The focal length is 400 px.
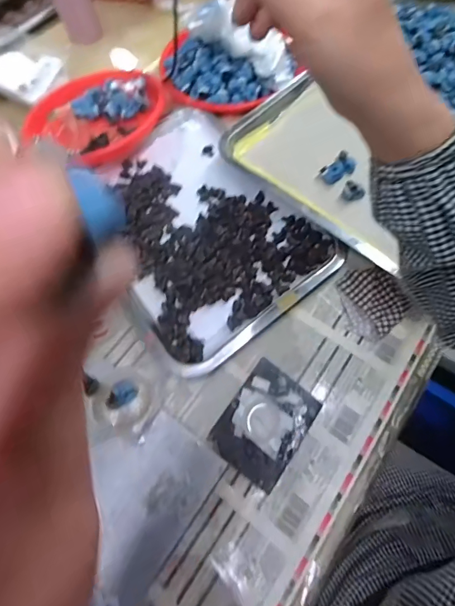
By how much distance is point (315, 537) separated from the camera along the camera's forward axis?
0.395m

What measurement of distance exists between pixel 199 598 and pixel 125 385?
0.189 m

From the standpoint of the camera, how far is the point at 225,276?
19.10 inches

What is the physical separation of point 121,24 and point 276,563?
2.846 feet

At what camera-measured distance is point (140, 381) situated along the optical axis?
1.365 ft

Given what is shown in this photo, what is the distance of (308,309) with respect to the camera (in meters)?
0.472

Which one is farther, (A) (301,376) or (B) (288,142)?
(B) (288,142)

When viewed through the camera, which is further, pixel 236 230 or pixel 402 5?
pixel 402 5

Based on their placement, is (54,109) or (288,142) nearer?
(288,142)

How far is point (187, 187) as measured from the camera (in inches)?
21.76

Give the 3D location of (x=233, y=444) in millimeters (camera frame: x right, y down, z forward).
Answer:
(7, 136, 422)

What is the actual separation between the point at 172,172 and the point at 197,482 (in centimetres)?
39.4

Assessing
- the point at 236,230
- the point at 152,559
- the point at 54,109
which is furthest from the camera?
the point at 54,109

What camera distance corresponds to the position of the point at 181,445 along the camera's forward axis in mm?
423

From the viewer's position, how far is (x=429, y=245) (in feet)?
0.831

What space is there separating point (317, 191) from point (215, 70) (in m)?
0.262

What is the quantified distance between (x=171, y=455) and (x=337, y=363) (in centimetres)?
19.5

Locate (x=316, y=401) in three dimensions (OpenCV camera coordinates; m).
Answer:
(0.091, 0.098, 0.427)

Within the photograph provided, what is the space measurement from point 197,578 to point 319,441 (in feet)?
0.519

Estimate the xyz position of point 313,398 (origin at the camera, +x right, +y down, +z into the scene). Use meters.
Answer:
(0.089, 0.095, 0.428)

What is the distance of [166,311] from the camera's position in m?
0.476

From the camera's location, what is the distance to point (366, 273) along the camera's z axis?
46.8 cm

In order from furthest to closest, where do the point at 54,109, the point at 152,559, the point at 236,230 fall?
the point at 54,109
the point at 236,230
the point at 152,559
